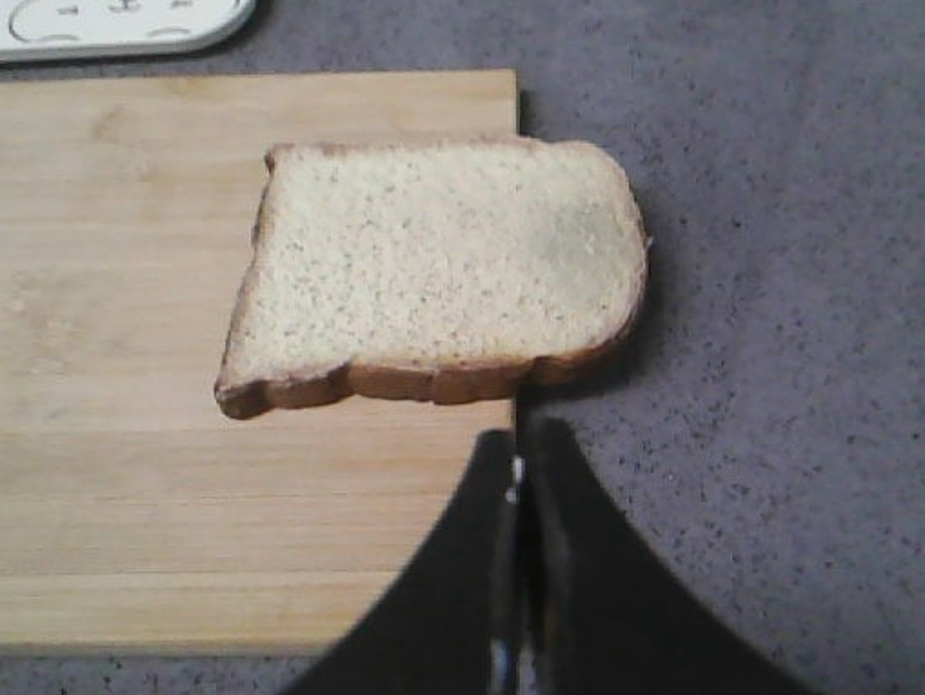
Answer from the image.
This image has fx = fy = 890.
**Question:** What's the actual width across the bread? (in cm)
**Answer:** 13.6 centimeters

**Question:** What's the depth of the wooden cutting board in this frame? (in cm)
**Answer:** 27.0 centimeters

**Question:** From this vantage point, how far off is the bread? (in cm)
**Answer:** 30.2 centimeters

